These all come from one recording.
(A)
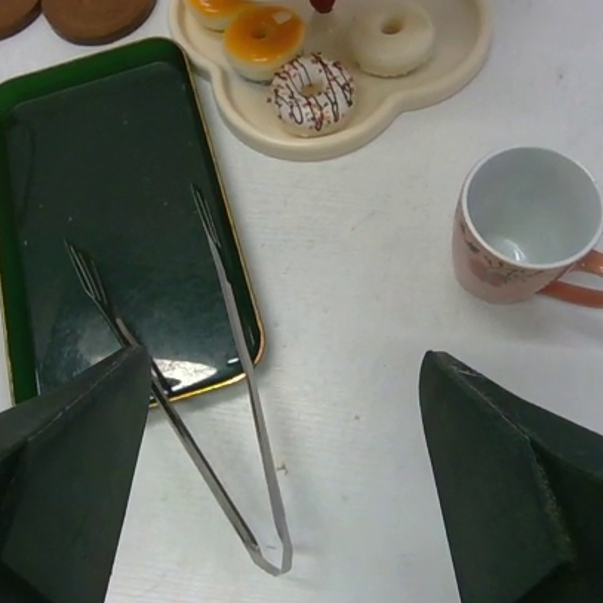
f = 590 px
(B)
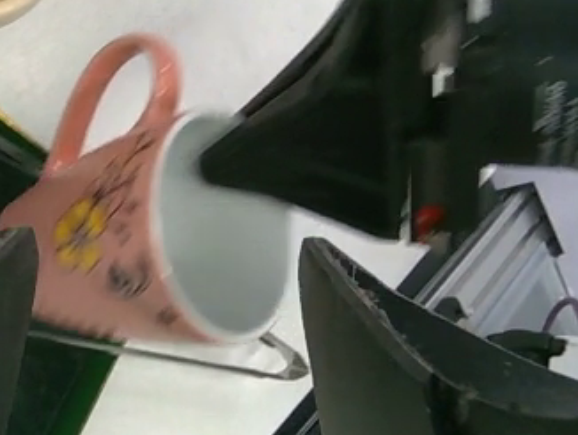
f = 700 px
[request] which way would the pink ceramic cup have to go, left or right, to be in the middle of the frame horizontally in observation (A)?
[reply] left
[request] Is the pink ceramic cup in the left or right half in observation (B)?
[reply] left
